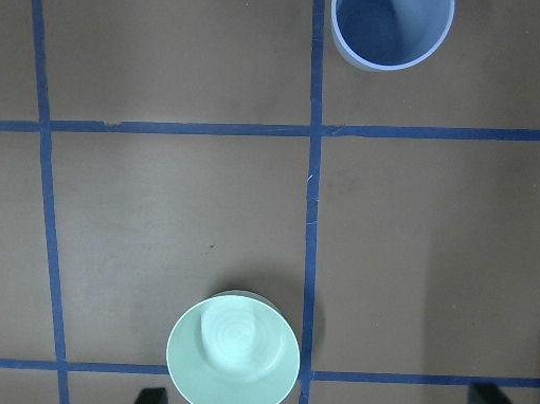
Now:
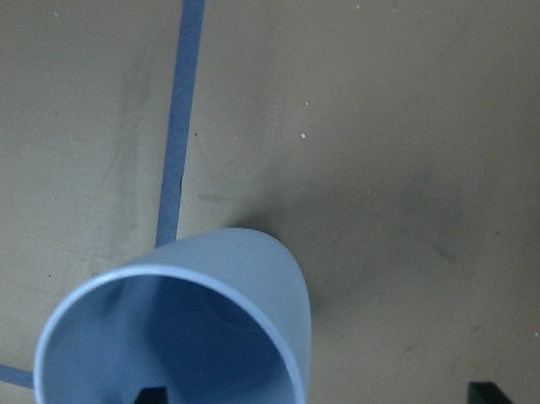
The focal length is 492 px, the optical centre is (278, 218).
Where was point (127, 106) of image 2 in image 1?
out of view
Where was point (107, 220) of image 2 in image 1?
[283, 12]
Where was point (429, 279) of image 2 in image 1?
[468, 11]
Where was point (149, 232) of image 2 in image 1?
[309, 14]
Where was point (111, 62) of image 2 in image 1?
out of view
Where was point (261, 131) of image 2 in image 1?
out of view
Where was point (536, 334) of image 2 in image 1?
[527, 32]
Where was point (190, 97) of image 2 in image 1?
out of view
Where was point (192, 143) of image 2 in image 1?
out of view
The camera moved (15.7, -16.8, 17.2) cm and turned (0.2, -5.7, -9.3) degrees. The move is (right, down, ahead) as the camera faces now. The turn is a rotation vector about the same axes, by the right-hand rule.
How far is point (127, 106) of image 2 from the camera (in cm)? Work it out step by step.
Match in image 1: out of view, so can't triangulate
Estimated depth: about 22.9 cm
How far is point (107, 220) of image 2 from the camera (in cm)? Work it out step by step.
Match in image 1: (283, 12)
Lens distortion: small
Corrected for the turn = (283, 12) rotated by (-0.2, 5.7, 9.3) degrees = (365, 20)
Shift in x = 365 - 107 = 258 px
Pixels from centre = 365 - 278 = 87 px
Depth = (focal length * move right - pixels from centre * move ahead) / shift = (492 * 15.7 - 87 * 17.2) / 258 = (7724.4 - 1496.4) / 258 = 6228 / 258 = 24.1 cm
